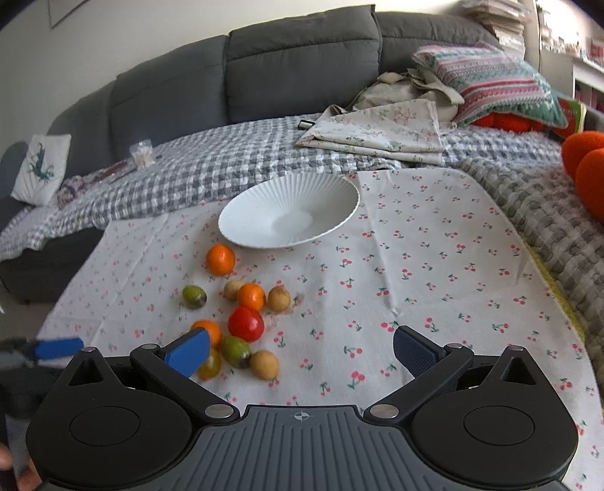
**The orange near (220, 260) — how wide is it in reality in centimeters? No need to be exact. Digits only.**
4

**Quick one: the green fruit near (194, 297) or the striped cushion near (491, 87), which is farther out from the camera?**
striped cushion

**Estimate the distance from the camera to the empty white ribbed bowl near (289, 212). Give it in centimeters. No need to be exact. Digits only.**
46

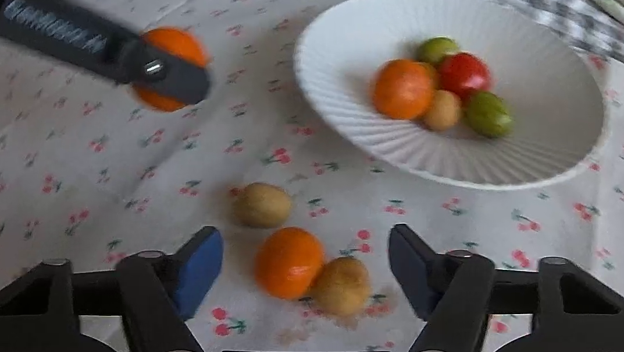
**Estimate the distance from the camera to the brown fruit near (342, 285). Give it in centimeters. No need to be exact. Digits only.**
18

